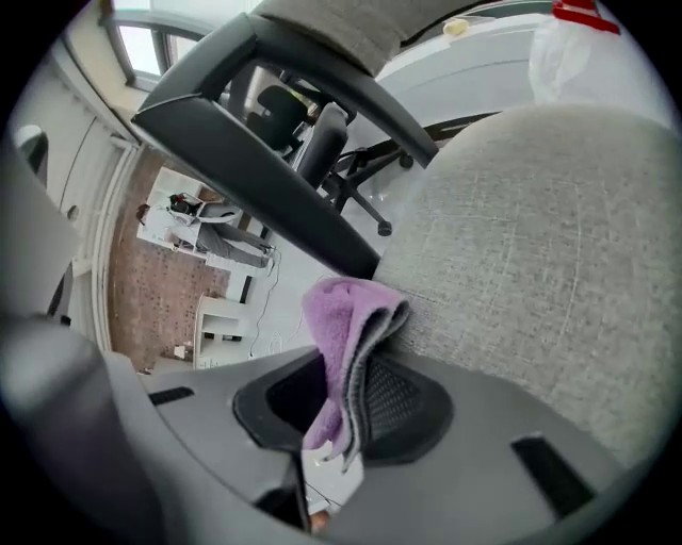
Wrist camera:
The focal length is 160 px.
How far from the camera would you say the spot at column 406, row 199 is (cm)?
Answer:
68.9 centimeters
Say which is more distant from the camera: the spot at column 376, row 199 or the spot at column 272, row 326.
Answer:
the spot at column 272, row 326
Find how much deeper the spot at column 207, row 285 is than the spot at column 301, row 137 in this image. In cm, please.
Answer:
134.1 centimeters
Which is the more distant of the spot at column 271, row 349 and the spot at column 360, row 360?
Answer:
the spot at column 271, row 349
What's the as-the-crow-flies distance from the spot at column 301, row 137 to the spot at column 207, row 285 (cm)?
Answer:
256.1 centimeters
